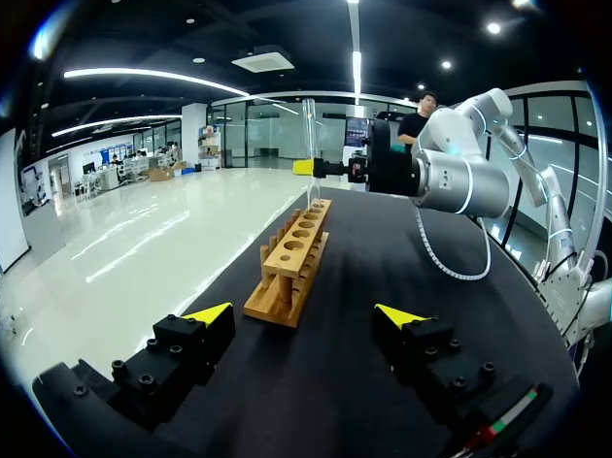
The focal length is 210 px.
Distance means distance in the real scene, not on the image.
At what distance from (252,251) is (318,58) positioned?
4.09 m

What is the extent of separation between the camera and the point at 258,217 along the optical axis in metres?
2.78

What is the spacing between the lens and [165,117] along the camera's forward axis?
188.27 inches

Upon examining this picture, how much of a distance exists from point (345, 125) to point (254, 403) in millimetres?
5609

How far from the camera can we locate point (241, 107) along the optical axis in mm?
5269

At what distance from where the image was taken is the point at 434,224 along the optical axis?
0.57m

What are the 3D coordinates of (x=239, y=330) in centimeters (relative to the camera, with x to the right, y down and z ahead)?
(-8.0, 12.0, 21.3)

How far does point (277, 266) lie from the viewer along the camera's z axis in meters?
0.20

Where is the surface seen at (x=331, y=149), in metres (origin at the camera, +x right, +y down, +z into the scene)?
(0.704, -2.204, 5.366)

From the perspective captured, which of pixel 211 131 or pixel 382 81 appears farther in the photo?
pixel 211 131

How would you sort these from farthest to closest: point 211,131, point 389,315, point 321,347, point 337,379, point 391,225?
point 211,131, point 391,225, point 321,347, point 337,379, point 389,315

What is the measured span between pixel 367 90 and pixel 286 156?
2999 mm

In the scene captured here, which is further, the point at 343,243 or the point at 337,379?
the point at 343,243

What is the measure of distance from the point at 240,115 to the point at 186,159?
218.8 centimetres

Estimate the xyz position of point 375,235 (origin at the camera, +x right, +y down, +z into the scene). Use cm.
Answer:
(16.9, 1.5, 47.8)

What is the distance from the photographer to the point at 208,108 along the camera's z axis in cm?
524.6

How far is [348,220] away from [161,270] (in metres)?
1.86

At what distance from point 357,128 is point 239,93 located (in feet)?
10.94

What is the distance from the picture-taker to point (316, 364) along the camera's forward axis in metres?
0.18

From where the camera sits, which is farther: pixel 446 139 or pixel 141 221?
pixel 141 221

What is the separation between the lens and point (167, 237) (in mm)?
2183

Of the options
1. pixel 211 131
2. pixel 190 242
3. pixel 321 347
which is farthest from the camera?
pixel 211 131

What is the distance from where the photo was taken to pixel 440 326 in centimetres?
6.3
